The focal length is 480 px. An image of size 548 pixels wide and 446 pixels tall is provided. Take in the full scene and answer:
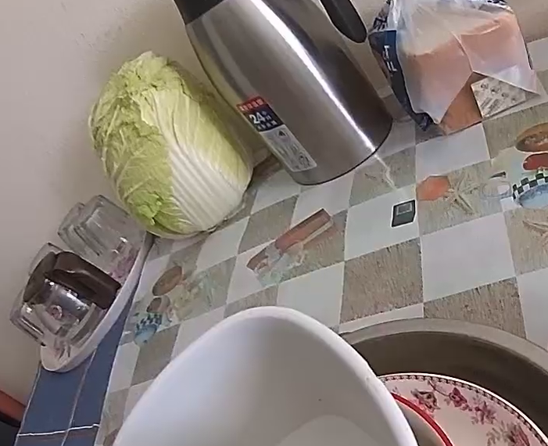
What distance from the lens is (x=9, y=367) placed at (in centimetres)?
131.0

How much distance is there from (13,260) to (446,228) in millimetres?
902

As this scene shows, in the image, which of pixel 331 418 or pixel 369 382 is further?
pixel 331 418

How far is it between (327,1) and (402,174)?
0.17 meters

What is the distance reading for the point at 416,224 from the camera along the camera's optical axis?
1.206 feet

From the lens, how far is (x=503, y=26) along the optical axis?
0.34 metres

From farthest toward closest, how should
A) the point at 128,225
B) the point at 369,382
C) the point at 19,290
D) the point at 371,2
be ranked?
the point at 19,290, the point at 128,225, the point at 371,2, the point at 369,382

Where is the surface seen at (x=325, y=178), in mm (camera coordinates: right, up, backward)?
(51, 46, -493)

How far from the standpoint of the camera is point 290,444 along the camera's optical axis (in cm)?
17.2

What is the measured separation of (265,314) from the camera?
0.503ft

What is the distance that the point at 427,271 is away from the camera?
0.33m

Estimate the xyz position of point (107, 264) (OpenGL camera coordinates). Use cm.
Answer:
(-24.8, -4.7, -68.6)

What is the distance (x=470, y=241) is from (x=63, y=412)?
0.54 metres

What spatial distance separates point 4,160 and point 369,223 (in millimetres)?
657

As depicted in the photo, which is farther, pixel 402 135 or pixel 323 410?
pixel 402 135

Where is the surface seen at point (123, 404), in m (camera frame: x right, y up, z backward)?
(-0.171, -0.182, -0.477)

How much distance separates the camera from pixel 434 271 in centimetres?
32.8

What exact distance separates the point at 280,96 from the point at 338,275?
0.581 ft

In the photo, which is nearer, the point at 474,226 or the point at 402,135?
the point at 474,226

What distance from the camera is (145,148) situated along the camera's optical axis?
0.47 m

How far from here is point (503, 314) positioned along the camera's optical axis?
0.27 m

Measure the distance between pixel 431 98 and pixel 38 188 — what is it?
667 millimetres

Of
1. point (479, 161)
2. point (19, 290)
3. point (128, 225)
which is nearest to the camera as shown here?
point (479, 161)
